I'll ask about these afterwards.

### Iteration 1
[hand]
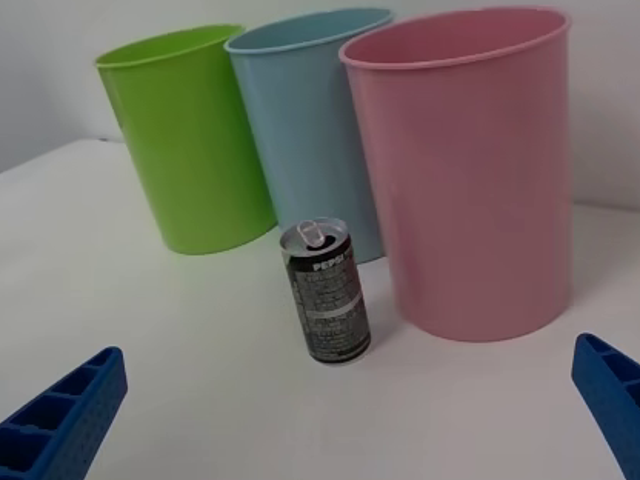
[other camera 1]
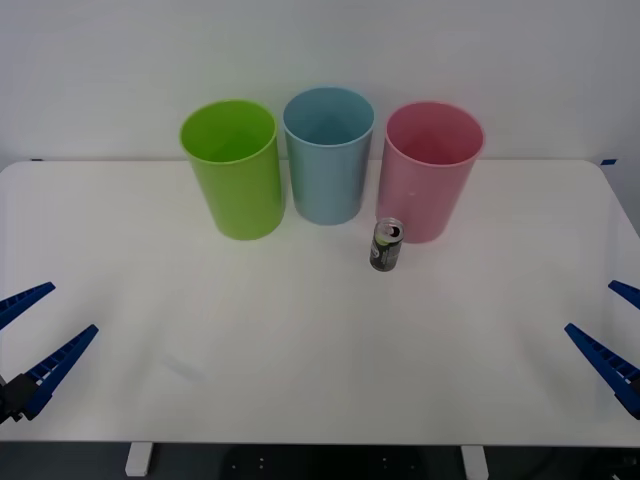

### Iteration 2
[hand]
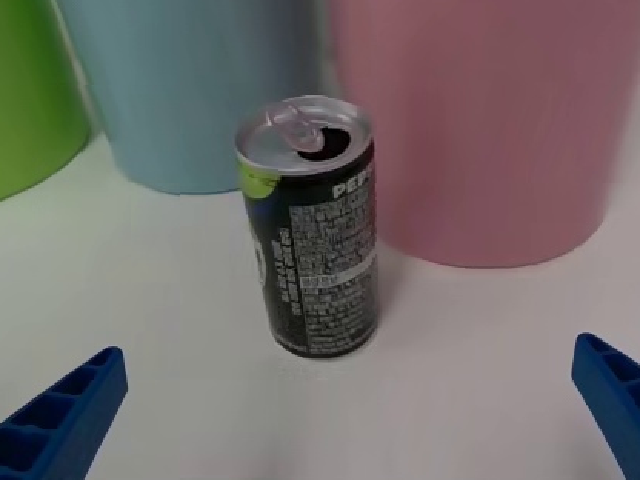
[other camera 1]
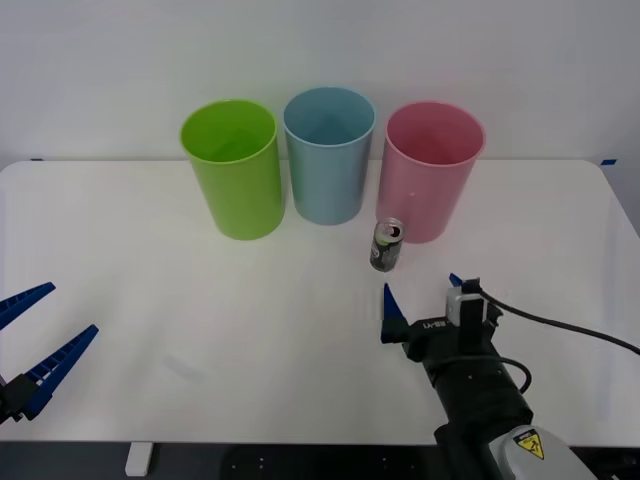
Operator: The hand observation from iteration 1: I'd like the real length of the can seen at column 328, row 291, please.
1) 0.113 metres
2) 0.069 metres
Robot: 1
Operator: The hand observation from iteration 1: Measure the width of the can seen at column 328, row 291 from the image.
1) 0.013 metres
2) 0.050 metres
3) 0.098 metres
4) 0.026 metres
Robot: 2
